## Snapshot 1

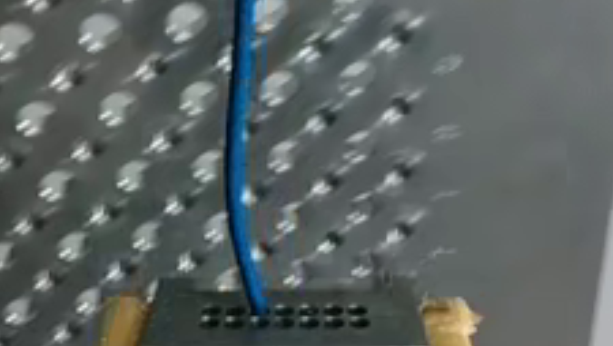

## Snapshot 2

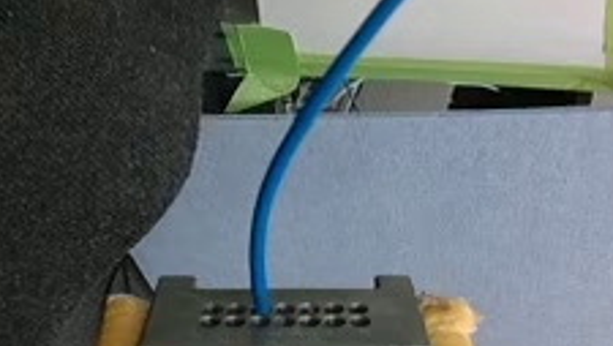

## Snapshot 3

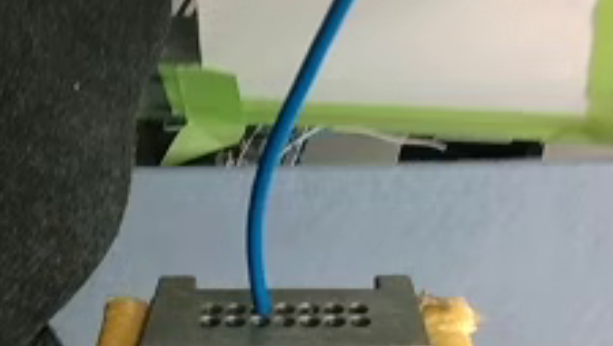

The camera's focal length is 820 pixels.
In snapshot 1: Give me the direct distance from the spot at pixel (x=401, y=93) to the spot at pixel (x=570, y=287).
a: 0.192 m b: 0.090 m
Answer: b: 0.090 m
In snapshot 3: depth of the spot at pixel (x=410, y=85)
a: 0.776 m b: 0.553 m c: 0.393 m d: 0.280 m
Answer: b: 0.553 m
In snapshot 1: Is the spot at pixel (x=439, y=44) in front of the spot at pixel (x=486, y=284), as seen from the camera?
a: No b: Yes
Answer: b: Yes
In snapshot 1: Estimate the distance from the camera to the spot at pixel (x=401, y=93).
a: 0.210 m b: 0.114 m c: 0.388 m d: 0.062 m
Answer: a: 0.210 m
